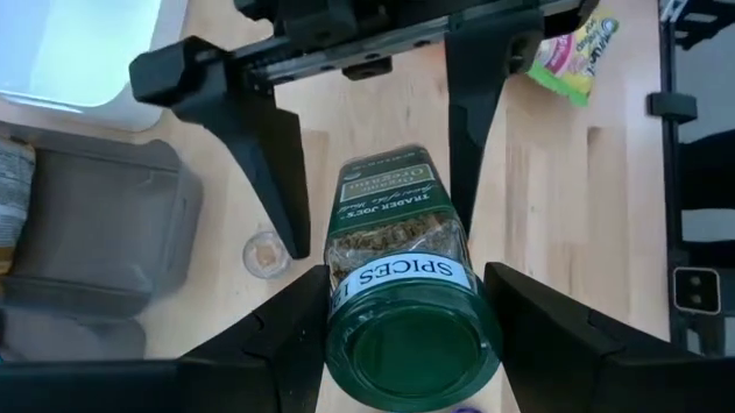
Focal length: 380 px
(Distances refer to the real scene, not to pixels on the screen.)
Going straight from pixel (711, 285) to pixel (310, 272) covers 42.9 cm.
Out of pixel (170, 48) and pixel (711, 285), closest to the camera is pixel (170, 48).
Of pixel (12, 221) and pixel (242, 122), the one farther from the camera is pixel (12, 221).
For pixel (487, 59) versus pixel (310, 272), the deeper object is pixel (487, 59).
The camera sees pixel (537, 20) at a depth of 11.5 cm.
